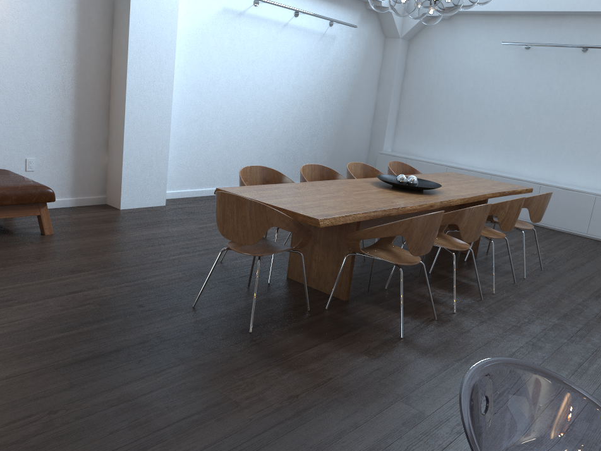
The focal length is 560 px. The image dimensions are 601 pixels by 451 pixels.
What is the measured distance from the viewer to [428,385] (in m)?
3.14

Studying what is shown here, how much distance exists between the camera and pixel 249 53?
24.3 feet

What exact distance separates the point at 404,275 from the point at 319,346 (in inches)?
72.4

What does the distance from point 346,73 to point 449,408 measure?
7.05 metres

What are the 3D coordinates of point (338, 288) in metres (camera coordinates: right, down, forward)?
(0.29, 0.48, 4.28)

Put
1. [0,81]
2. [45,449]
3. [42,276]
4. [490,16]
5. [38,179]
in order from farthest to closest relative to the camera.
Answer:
[490,16] → [38,179] → [0,81] → [42,276] → [45,449]

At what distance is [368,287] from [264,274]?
2.79ft

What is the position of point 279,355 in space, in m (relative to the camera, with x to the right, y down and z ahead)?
(-0.13, 0.75, 3.27)

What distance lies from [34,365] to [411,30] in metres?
8.31

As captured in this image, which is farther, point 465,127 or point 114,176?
point 465,127

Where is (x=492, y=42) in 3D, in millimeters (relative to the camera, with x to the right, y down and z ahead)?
(3004, -2867, 8787)

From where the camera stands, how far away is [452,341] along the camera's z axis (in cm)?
376

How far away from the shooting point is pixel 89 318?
3.42 m

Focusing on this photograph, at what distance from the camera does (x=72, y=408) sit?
8.25ft

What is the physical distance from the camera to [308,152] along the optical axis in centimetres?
883

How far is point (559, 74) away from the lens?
821 cm

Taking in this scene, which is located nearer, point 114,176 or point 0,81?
point 0,81

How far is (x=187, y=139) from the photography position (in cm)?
698

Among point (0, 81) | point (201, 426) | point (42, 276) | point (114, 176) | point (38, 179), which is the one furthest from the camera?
point (114, 176)

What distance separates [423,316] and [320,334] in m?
0.93

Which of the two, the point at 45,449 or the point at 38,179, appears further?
the point at 38,179

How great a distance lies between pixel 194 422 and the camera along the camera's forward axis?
8.31 feet

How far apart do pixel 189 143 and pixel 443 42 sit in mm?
4841
